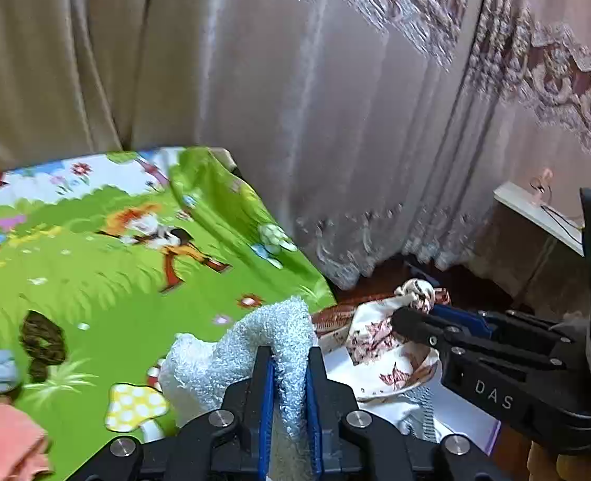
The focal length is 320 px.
Which of these is closer to the viewer: point (444, 305) or point (282, 418)? Format: JSON
Answer:
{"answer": "point (282, 418)"}
Please report the distance between the lens and point (192, 57). [cm] Format: JSON
Answer:
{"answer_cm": 58.3}
Is point (468, 321) or is point (438, 93) the farther one from the camera? Format: JSON
Answer:
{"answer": "point (438, 93)"}
Depth check: which is nearer the camera, point (331, 270) or point (61, 471)? Format: JSON
Answer:
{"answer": "point (61, 471)"}
What's the straight distance from point (192, 57) over to point (438, 93) (cm)? Format: JSON
Answer:
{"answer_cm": 93.1}
